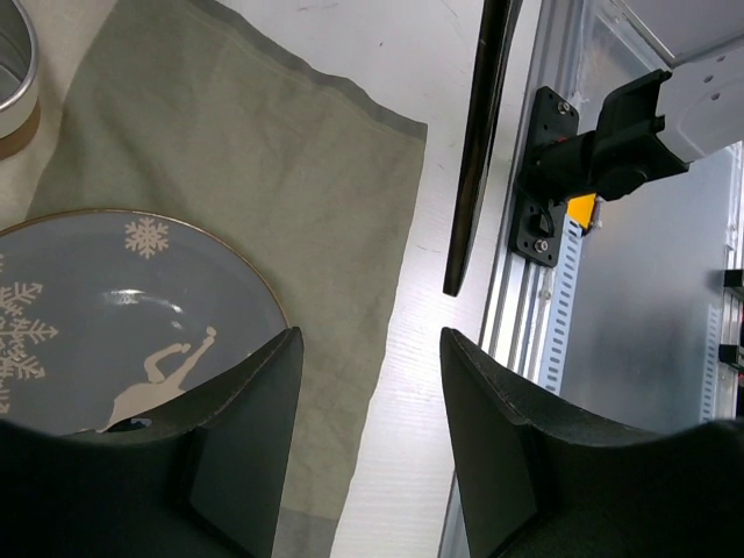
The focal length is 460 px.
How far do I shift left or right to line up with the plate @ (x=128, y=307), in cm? left by 14.9
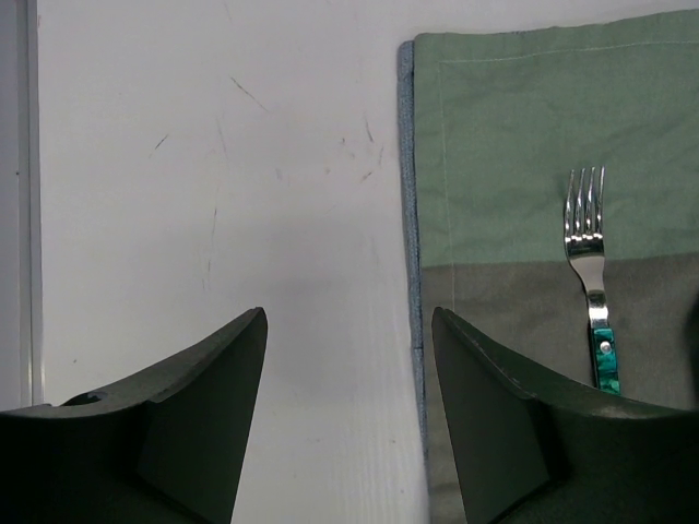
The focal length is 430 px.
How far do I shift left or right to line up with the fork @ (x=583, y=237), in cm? right by 15.1
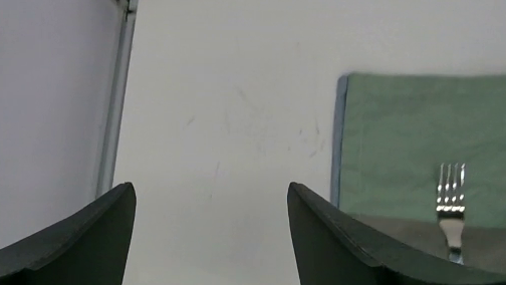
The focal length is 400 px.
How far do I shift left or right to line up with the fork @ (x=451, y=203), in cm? right by 23.7
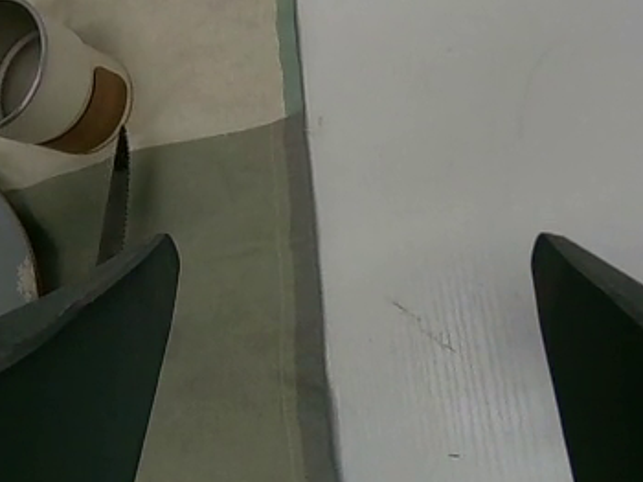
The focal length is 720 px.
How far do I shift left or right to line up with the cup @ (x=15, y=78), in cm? left by 20.8
